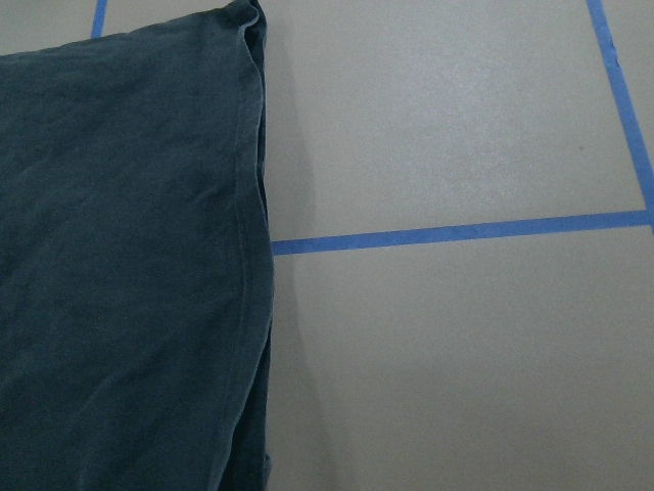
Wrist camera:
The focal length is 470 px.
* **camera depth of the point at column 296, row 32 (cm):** 37.6
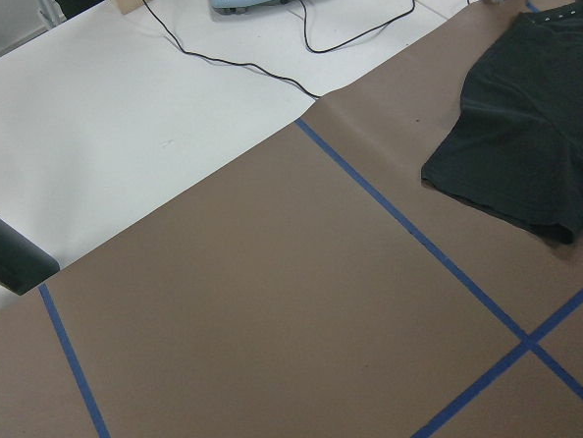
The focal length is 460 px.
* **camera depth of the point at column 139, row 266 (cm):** 56.4
